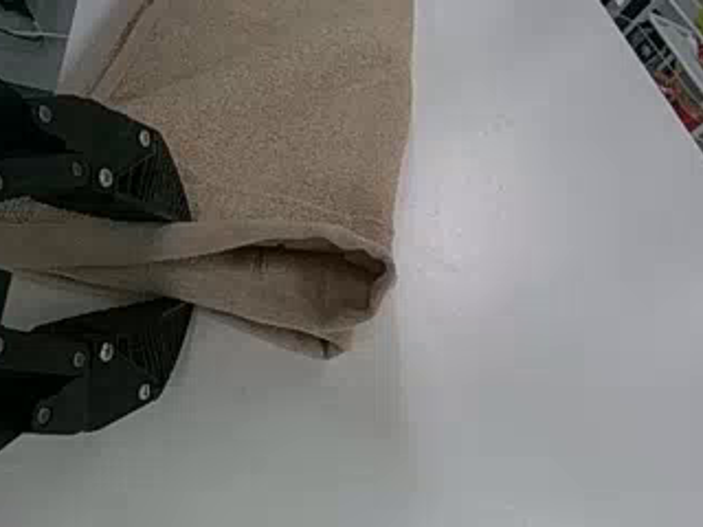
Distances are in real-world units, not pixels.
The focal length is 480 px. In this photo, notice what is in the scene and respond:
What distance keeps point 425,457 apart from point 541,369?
0.09 m

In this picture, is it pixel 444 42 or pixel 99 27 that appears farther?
pixel 444 42

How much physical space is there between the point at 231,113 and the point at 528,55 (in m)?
0.34

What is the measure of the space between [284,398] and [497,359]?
119 mm

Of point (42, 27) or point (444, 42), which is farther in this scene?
point (42, 27)

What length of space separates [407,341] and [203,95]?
16.6 cm

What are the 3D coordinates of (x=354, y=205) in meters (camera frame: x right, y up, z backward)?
(0.002, 0.031, -0.255)

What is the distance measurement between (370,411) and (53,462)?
11.8 centimetres

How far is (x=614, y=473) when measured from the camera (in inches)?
9.60

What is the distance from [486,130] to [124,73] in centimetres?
25.1

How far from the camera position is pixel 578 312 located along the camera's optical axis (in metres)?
0.30

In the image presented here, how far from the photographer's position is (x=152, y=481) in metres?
0.16

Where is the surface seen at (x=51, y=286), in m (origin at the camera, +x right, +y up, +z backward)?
(-0.118, -0.009, -0.187)

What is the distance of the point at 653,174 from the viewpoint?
43.8cm

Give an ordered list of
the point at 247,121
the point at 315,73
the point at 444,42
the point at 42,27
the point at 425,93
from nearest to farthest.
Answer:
the point at 247,121
the point at 315,73
the point at 425,93
the point at 444,42
the point at 42,27

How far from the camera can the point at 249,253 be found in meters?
0.21

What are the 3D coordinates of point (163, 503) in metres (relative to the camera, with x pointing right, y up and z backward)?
(-0.064, -0.082, -0.161)

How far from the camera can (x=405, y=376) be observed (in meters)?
0.23

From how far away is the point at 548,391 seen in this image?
254 mm

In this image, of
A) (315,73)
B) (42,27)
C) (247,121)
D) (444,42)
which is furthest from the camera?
(42,27)

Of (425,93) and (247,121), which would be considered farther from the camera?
(425,93)

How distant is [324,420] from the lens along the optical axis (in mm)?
198

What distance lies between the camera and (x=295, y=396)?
199mm
